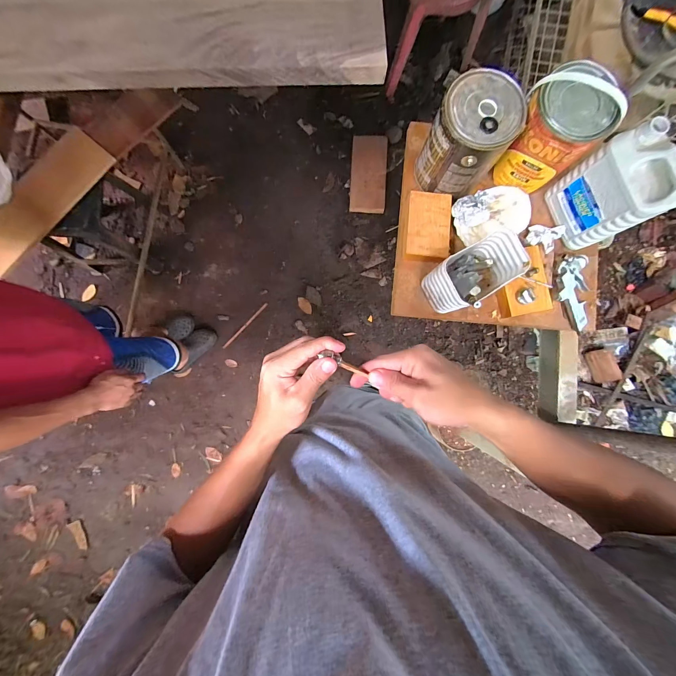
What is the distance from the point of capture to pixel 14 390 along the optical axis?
54.2 centimetres

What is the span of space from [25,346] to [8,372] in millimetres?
85

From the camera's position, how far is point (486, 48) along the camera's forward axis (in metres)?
1.779

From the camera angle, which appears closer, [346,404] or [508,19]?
[346,404]

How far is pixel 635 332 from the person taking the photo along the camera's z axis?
1.529 meters

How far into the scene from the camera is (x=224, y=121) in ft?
5.318

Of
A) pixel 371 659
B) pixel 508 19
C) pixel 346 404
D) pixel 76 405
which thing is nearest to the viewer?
pixel 371 659

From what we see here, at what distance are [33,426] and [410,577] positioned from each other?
2.369 feet

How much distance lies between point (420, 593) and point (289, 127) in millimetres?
1975

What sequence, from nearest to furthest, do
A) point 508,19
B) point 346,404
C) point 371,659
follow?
point 371,659, point 346,404, point 508,19

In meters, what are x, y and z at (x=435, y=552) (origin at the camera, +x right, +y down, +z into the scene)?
(0.071, 0.157, 0.212)

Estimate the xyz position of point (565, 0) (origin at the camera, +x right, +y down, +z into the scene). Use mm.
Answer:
(993, -1473, 1267)

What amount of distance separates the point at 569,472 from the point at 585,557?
6.7 cm

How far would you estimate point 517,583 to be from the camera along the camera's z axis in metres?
0.200

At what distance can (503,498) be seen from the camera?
565 millimetres

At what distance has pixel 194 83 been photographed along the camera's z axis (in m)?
0.664

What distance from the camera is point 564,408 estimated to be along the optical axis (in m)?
0.767

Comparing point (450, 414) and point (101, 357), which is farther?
point (101, 357)

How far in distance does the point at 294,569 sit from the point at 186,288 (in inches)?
60.75

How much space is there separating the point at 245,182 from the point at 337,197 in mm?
509

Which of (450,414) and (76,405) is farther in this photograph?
(76,405)

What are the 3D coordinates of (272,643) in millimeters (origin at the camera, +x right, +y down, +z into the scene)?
(-39, 181, 171)

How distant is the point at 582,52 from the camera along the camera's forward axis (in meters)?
0.907
